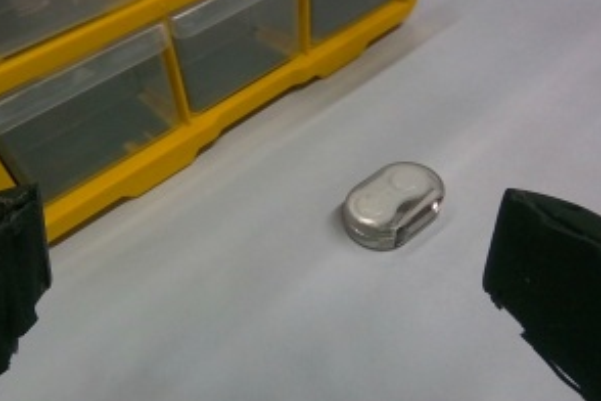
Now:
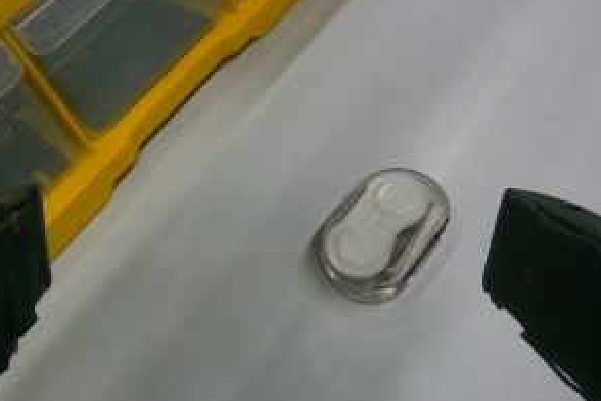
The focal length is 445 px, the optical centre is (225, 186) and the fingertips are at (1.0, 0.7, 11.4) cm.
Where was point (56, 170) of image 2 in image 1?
[158, 131]
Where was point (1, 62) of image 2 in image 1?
[157, 35]
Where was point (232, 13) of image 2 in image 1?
[304, 55]
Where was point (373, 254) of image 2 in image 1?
[381, 212]
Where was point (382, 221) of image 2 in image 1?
[392, 193]
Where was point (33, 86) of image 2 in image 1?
[167, 62]
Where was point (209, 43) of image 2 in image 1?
[284, 71]
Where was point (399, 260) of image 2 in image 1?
[401, 219]
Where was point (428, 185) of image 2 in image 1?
[431, 175]
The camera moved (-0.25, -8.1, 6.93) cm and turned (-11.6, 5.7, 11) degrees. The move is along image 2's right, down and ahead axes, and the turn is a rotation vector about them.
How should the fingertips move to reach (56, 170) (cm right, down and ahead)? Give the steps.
Match in image 1: (158, 131)
Lens distortion: small
Without the rotation = (158, 131) rotated by (11.6, -5.7, -11) degrees = (89, 54)
Parallax in y = 54 - 170 = -116 px
Pixels from centre = 54 - 186 = -132 px
Depth = (focal length · move down - pixels from centre · move ahead) / parallax = (445 · (-8.1) - (-132) · 6.93) / (-116) = (-3604.5 - (-914.76)) / (-116) = -2689.74 / (-116) = 23.2 cm
Right of the camera = (x - centre x) · depth / focal length = (56 - 225) · 23.2 / 445 = -8.8 cm
Down from the camera = (y - centre y) · depth / focal length = (170 - 186) · 23.2 / 445 = -0.8 cm
From the fingertips = (right, down, depth) - fingertips = (-8.8, -0.8, 23.2) - (1.0, 0.7, 11.4) = (-9.8, -1.5, 11.8) cm
Between the fingers? no
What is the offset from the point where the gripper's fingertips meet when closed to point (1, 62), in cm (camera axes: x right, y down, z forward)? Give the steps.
Match in image 1: (157, 35)
Lens distortion: small
Without the rotation = (157, 35) rotated by (11.6, -5.7, -11) degrees = (62, -56)
Parallax in y = -56 - 62 = -118 px
Pixels from centre = -56 - 186 = -242 px
Depth = (focal length · move down - pixels from centre · move ahead) / parallax = (445 · (-8.1) - (-242) · 6.93) / (-118) = (-3604.5 - (-1677.06)) / (-118) = -1927.44 / (-118) = 16.3 cm
Right of the camera = (x - centre x) · depth / focal length = (1 - 225) · 16.3 / 445 = -8.2 cm
Down from the camera = (y - centre y) · depth / focal length = (62 - 186) · 16.3 / 445 = -4.5 cm
From the fingertips = (right, down, depth) - fingertips = (-8.2, -4.5, 16.3) - (1.0, 0.7, 11.4) = (-9.2, -5.2, 4.9) cm
Between the fingers? no
